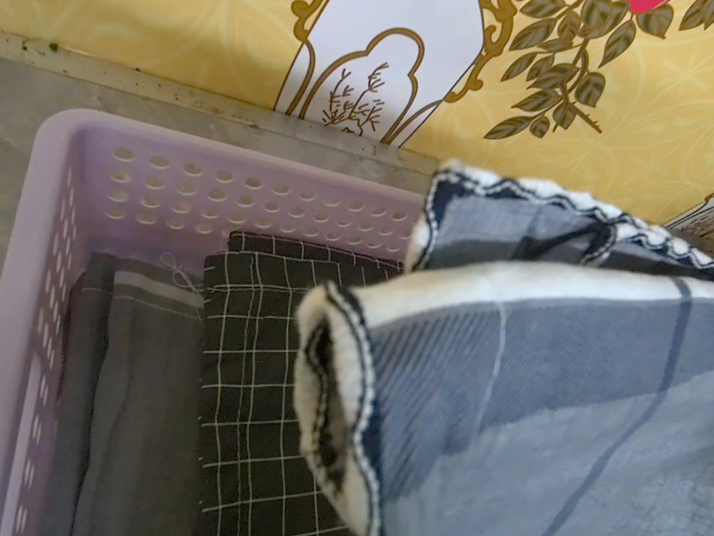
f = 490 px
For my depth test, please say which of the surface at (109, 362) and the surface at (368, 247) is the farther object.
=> The surface at (368, 247).
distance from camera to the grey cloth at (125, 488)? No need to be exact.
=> 0.21 m.
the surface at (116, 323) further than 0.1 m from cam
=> Yes.
